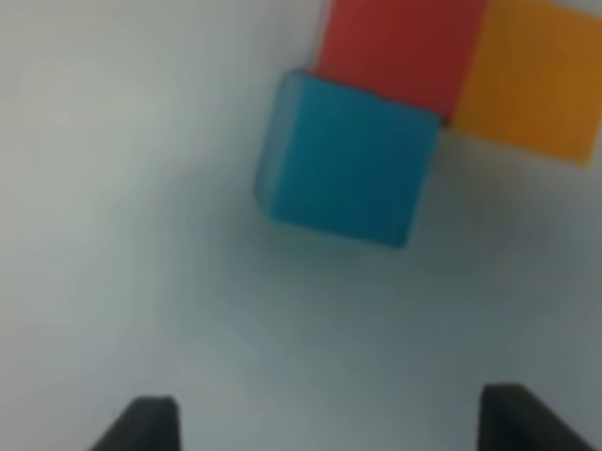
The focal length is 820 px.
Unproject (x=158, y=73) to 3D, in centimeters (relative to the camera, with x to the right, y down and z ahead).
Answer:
(-4.5, -4.8, 25.9)

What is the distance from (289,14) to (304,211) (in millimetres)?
75

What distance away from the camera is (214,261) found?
268mm

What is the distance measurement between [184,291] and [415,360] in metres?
0.081

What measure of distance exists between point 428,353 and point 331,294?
0.039m

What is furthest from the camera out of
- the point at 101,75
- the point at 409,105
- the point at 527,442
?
the point at 101,75

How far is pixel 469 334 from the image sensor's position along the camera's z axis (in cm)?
28.0

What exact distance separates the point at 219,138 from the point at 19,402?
10.8 centimetres

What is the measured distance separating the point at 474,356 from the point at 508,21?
115mm

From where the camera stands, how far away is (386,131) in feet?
0.715

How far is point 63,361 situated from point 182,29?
0.114m

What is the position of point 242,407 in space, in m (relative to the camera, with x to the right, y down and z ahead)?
(-0.019, 0.061, 0.276)

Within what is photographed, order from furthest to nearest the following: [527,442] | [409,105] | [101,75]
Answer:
[101,75] > [409,105] > [527,442]

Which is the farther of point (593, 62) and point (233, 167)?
point (233, 167)

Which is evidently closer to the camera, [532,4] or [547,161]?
[532,4]

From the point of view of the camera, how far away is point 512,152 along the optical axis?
0.885 ft

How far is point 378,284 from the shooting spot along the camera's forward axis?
0.275 meters

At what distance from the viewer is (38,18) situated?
253 millimetres

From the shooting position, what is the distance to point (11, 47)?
9.97 inches

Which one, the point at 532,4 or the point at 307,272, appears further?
the point at 307,272

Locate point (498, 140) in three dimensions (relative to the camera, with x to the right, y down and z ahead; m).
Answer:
(0.054, -0.023, 0.226)

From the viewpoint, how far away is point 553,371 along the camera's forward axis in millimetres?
284

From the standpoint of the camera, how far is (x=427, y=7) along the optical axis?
219mm
